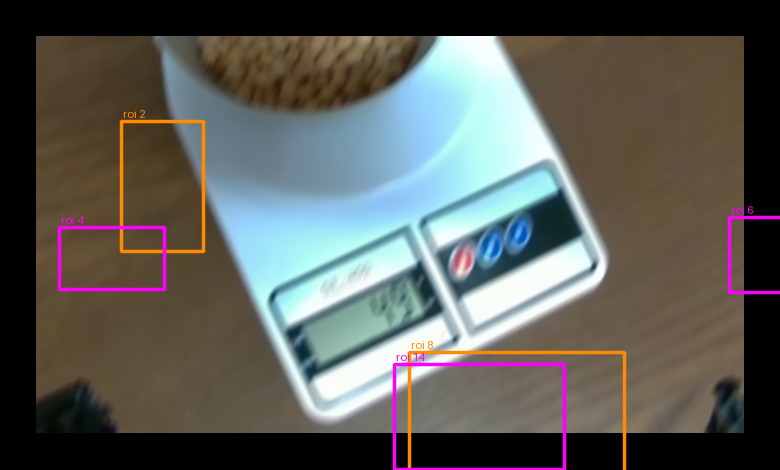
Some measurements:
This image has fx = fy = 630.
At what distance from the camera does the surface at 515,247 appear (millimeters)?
288

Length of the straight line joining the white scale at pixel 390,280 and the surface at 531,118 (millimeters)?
100

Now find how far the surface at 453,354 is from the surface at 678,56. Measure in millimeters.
198

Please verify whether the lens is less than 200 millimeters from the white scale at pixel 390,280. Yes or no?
no

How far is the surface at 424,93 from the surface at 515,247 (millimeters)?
81

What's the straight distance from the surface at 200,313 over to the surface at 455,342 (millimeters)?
117

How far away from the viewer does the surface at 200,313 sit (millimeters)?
295

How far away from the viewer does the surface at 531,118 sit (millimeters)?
292

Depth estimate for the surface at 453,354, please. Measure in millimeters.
283

